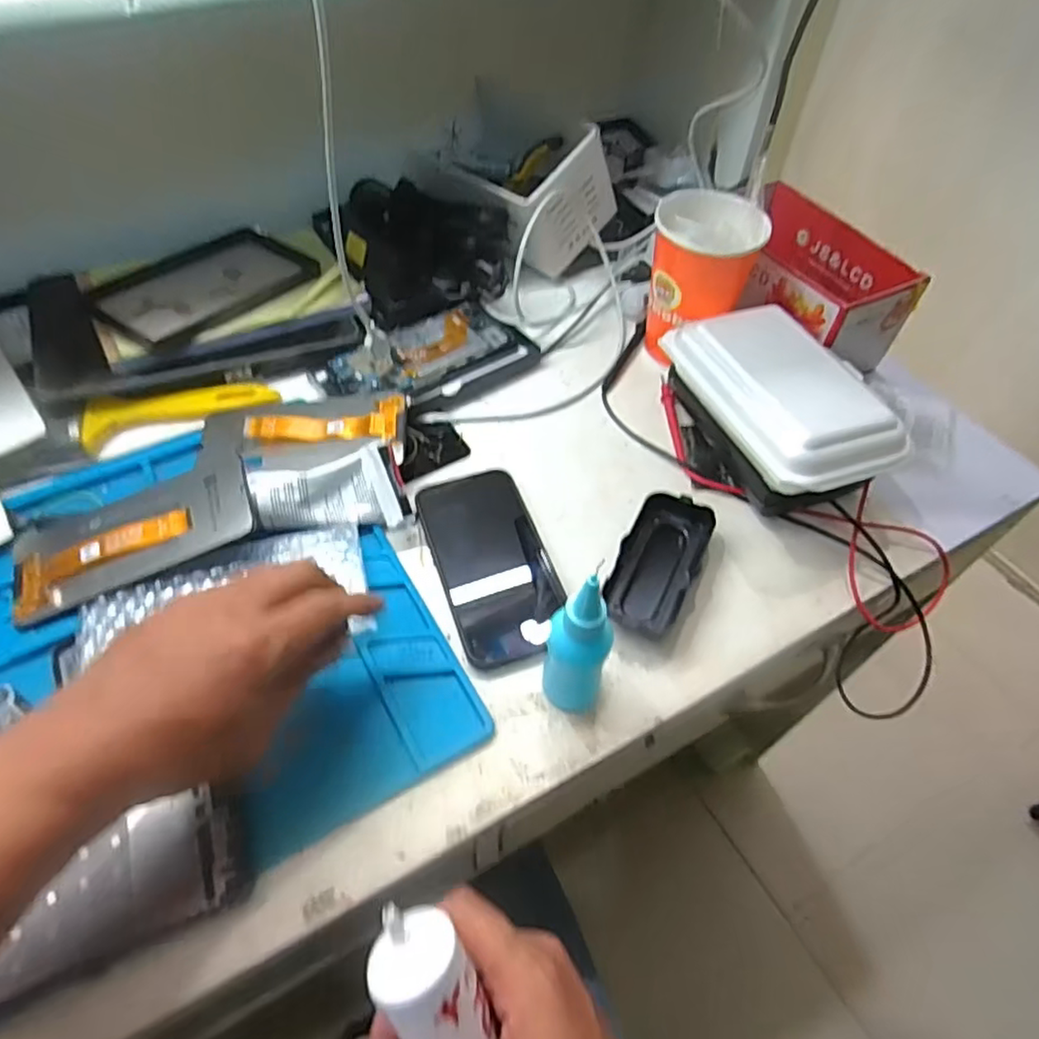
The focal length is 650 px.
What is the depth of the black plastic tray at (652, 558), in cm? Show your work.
Opposite edges: (691, 498), (624, 631)
True span ≈ 10.2 cm
Span in the image = √((691 − 624)² + (631 − 498)²) = 149 px
Distance = focal length × true span ÷ span in the image = 650 × 10.2 ÷ 149 = 44.5 cm
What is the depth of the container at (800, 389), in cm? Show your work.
Opposite edges: (719, 316), (857, 483)
True span ≈ 15.5 cm
Span in the image = √((857 − 719)² + (483 − 316)²) = 217 px
Distance = focal length × true span ÷ span in the image = 650 × 15.5 ÷ 217 = 46.4 cm
